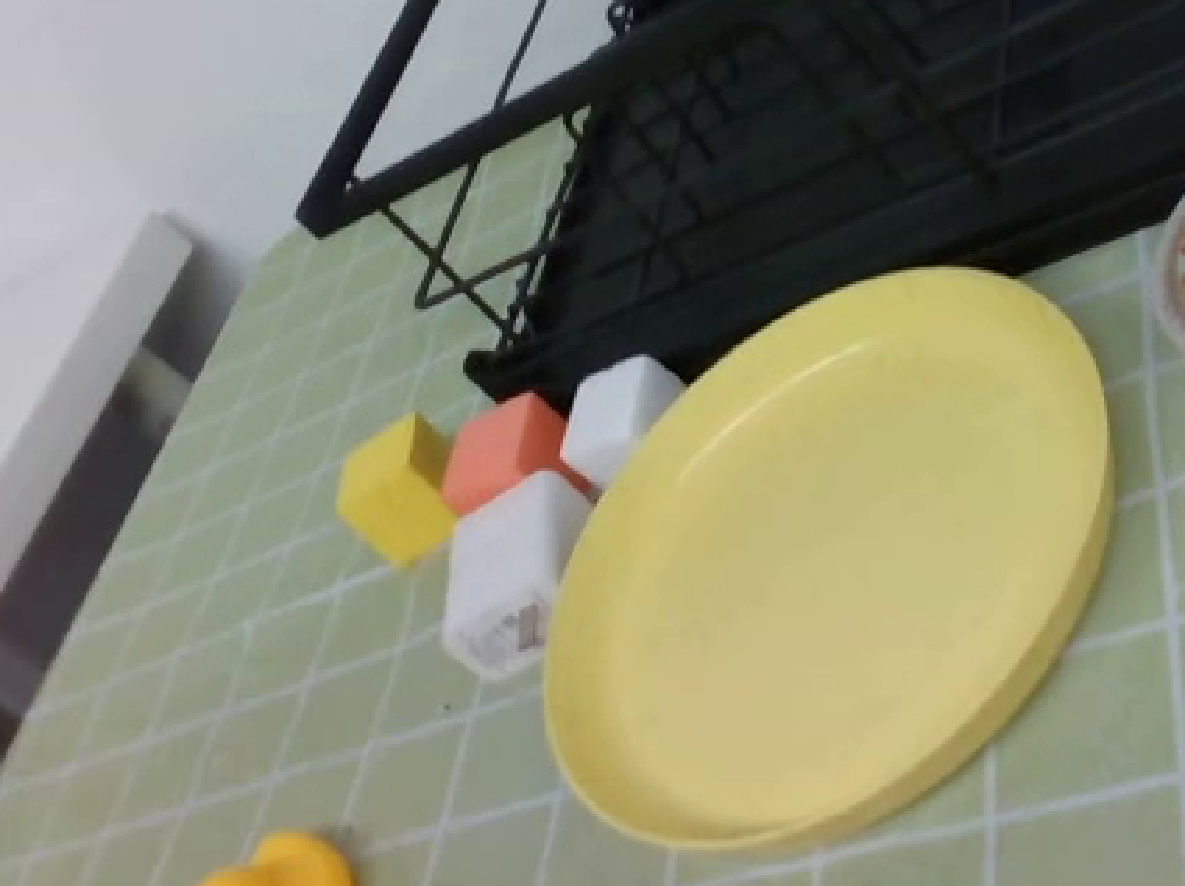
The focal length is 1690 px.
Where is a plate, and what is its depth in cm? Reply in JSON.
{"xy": [835, 566], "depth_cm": 47.4}
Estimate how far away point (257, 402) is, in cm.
78.6
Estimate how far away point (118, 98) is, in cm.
96.2
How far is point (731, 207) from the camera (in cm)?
60.2
